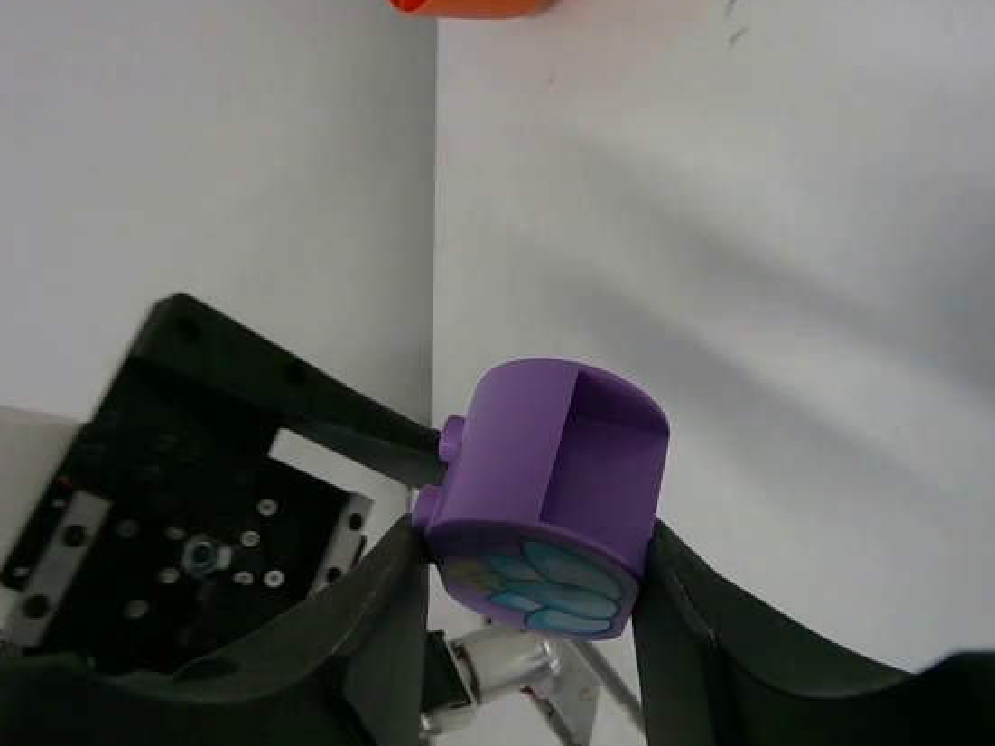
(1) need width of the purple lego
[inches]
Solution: 1.5 inches
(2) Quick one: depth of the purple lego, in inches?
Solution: 4.5 inches
